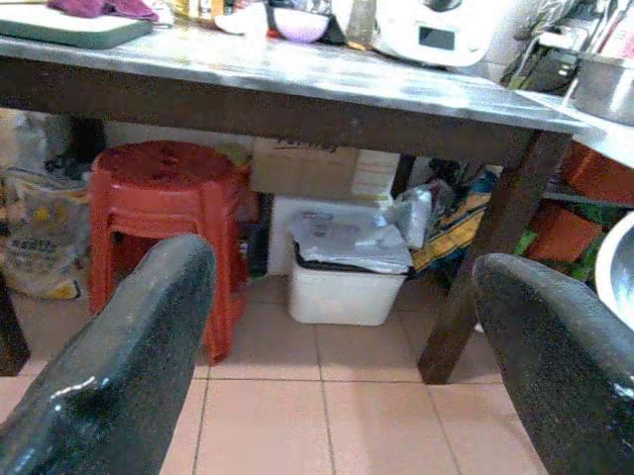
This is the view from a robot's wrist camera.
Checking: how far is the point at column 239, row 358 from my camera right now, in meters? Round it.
1.02
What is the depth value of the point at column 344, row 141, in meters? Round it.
0.63
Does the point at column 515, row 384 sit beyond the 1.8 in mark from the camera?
Yep
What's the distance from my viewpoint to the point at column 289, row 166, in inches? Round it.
44
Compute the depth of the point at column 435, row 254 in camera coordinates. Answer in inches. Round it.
45
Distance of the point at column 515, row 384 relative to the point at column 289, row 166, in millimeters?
1061
